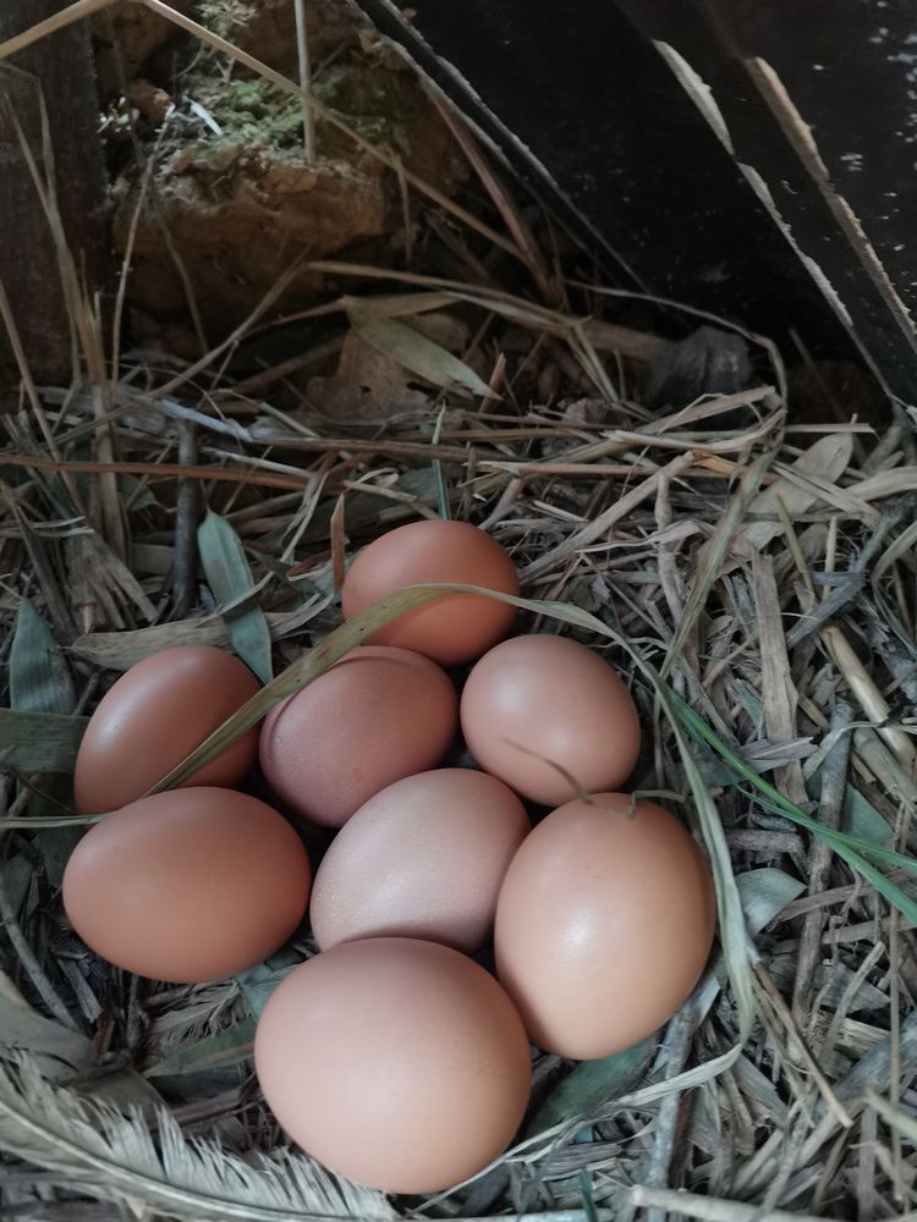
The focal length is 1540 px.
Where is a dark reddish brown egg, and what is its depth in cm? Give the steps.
Position in the image: (358, 731)
Endpoints: (273, 787), (446, 675)
Size in pixels = √((446 - 273)² + (787 - 675)²) = 206 px
Actual size ≈ 4.7 cm
Depth = focal length × actual size / size in pixels = 1540 × 4.7 / 206 = 35.1 cm
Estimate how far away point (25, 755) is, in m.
0.354
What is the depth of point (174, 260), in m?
0.449
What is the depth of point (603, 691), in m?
0.341
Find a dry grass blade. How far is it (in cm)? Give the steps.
Position in the image: (717, 556)
Endpoints: (663, 673), (773, 449)
Size in pixels = √((773 - 663)² + (673 - 449)²) = 250 px
Actual size ≈ 6.2 cm
Depth = focal length × actual size / size in pixels = 1540 × 6.2 / 250 = 38.2 cm
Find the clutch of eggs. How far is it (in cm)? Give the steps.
Position in the image: (400, 868)
Endpoints: (102, 702), (669, 1014)
Size in pixels = √((669 - 102)² + (1014 - 702)²) = 647 px
Actual size ≈ 13.5 cm
Depth = focal length × actual size / size in pixels = 1540 × 13.5 / 647 = 32.1 cm
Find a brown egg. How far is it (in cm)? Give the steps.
Position in the image: (394, 1062)
Endpoints: (267, 1008), (521, 1118)
Size in pixels = √((521 - 267)² + (1118 - 1008)²) = 277 px
Actual size ≈ 5.2 cm
Depth = focal length × actual size / size in pixels = 1540 × 5.2 / 277 = 28.9 cm
